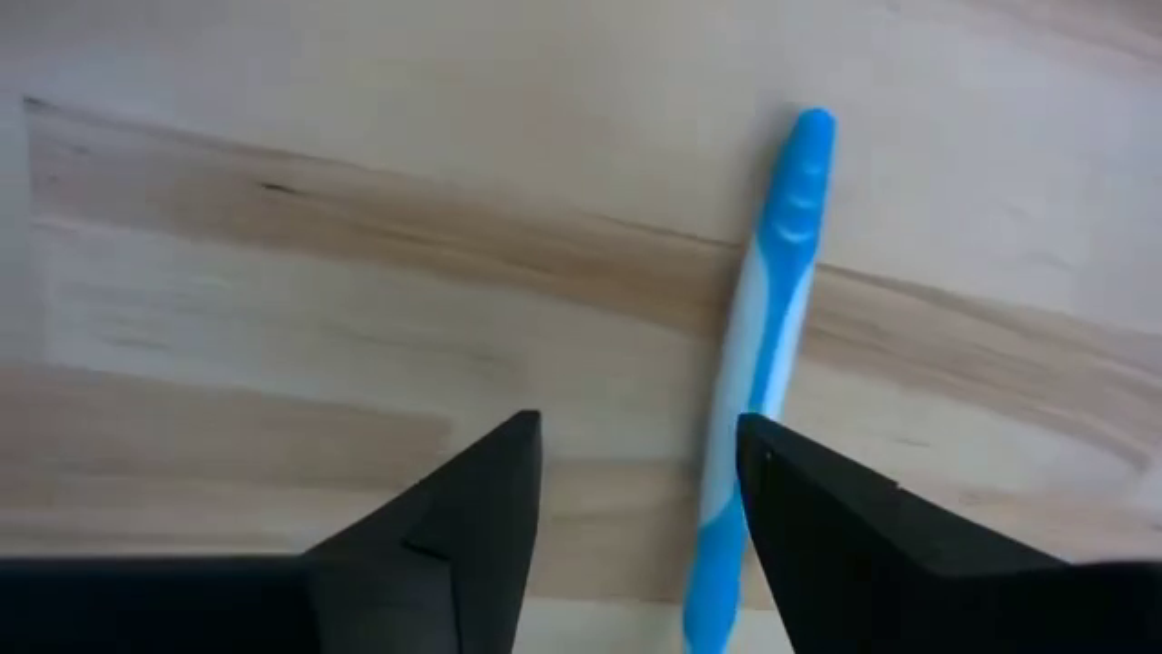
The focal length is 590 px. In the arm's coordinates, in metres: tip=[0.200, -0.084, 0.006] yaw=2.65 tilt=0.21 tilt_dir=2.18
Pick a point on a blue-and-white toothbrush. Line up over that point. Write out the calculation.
Blue-and-white toothbrush: pixel (759, 344)
Where the gripper would land: (624, 400)
Error right in the image ≈ 0.024 m
Error up in the image ≈ 0.014 m
Image right, in the arm's axes = (cos(yaw), sin(yaw)) = (cos(2.65), sin(2.65)) = (-0.882, 0.472)
Image up, in the arm's axes = (-sin(yaw), cos(yaw)) = (-0.472, -0.882)
Move = error right × image right + error up × image up = 0.024 × (-0.882, 0.472) + 0.014 × (-0.472, -0.882) = (-0.028, -0.001) m
Target = tip + move = (0.200, -0.084) + (-0.028, -0.001) = (0.172, -0.085) m
Distance to move = √((-0.028)² + (-0.001)²) = 0.028 m
Lined up to begin with (within 0.02 m)? 0.028 ≥ 0.02, so no
